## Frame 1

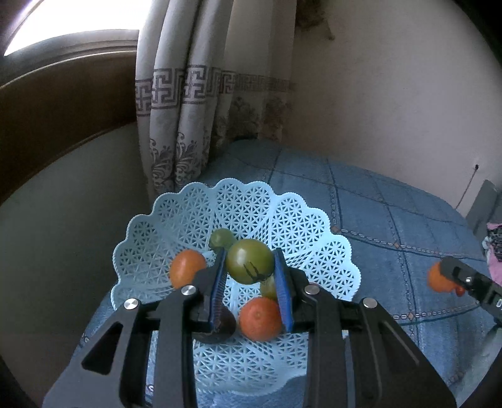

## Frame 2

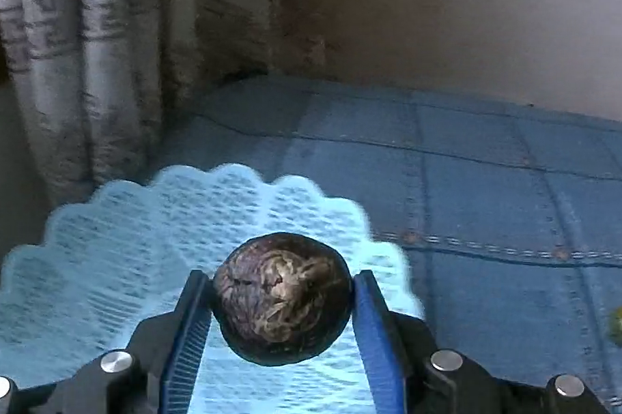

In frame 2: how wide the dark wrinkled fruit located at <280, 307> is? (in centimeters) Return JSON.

{"value_cm": 3.8}

